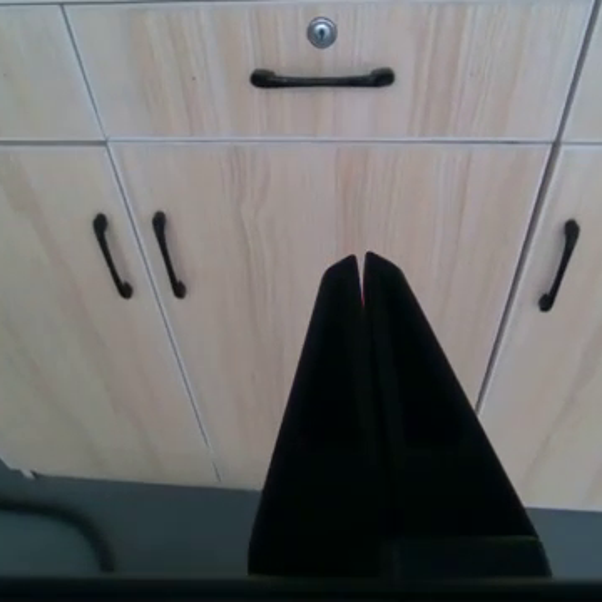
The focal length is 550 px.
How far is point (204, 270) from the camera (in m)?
0.562
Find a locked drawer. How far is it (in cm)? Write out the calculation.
Pixel: (400, 69)
Edge pixels: (86, 70), (572, 70)
Size in the image = 572 - 86 = 486 px
Actual size: about 36.2 cm
Depth = focal length * actual size / size in the image = 550 * 36.2 / 486 = 41.0 cm
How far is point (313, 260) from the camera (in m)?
0.548
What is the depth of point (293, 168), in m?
0.466
